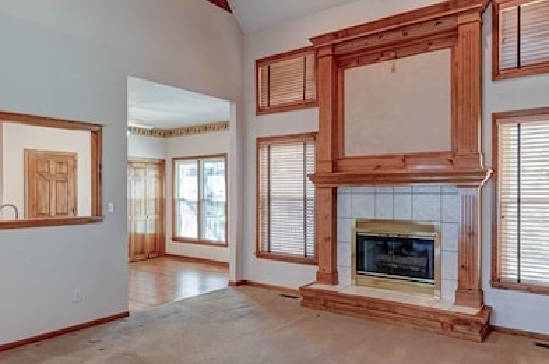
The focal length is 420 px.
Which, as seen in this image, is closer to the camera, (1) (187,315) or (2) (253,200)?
(1) (187,315)

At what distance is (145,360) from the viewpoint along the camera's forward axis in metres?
3.39

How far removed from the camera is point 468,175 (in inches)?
167

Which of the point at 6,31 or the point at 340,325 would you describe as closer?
the point at 6,31

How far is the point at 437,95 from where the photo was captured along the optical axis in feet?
15.4

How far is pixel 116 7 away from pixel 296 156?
2.88m

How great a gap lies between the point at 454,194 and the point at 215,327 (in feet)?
9.49

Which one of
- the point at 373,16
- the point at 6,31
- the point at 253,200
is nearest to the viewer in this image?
the point at 6,31

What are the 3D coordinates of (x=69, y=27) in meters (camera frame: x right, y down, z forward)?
(-2.04, -1.53, 4.12)

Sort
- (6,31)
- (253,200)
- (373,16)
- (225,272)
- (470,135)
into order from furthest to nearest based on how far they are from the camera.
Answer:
(225,272) > (253,200) > (373,16) > (470,135) > (6,31)

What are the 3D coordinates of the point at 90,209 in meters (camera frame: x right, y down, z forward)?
(-2.01, 0.31, 4.46)

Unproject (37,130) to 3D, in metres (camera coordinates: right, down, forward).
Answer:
(-2.49, -0.54, 4.29)

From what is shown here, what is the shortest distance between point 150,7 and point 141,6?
117mm

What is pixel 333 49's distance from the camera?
5.30 meters

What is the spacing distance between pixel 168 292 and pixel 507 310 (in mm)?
4131

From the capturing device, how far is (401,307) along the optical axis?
176 inches

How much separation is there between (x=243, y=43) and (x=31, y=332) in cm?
474

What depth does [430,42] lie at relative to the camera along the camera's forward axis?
15.6 feet

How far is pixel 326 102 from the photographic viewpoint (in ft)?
17.6

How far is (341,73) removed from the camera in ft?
17.6

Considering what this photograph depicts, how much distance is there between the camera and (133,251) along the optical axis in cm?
867

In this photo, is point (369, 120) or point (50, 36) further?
point (369, 120)

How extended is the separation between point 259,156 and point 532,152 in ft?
11.0
